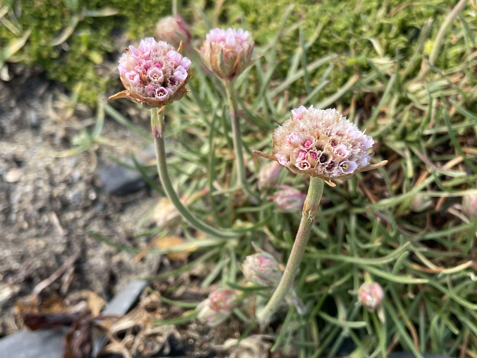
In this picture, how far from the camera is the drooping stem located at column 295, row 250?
3.9 inches
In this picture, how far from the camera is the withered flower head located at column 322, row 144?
3.6 inches
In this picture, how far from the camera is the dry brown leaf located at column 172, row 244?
7.2 inches
